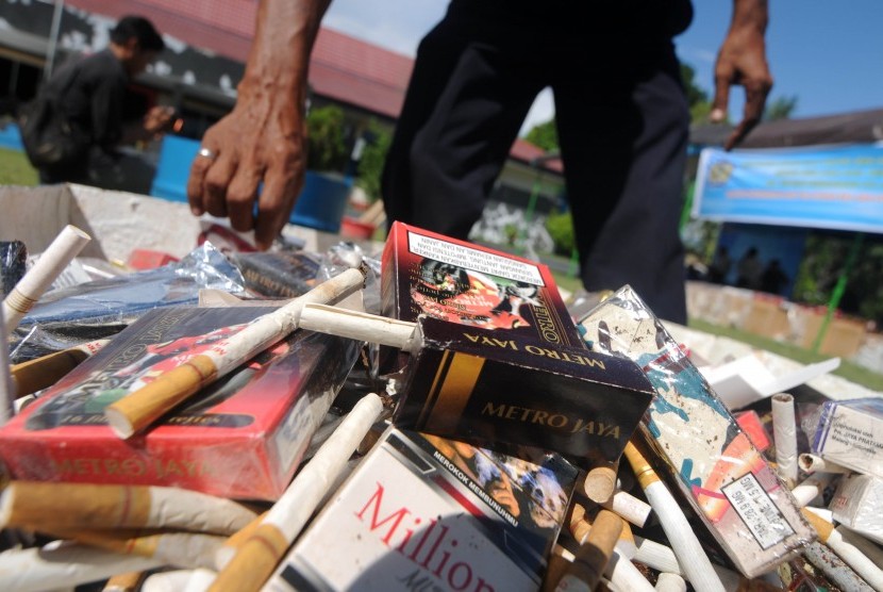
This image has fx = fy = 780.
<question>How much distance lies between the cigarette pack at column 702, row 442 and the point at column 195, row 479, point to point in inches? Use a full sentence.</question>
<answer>Taking depth into account, the cigarette pack at column 702, row 442 and the point at column 195, row 479 are 4.9 in apart.</answer>
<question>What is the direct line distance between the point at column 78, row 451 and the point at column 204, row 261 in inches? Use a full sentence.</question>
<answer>The distance of the point at column 78, row 451 from the point at column 204, row 261 is about 4.3 in.</answer>
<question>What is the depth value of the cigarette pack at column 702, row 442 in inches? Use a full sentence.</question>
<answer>The distance from the camera to the cigarette pack at column 702, row 442 is 8.0 in.</answer>
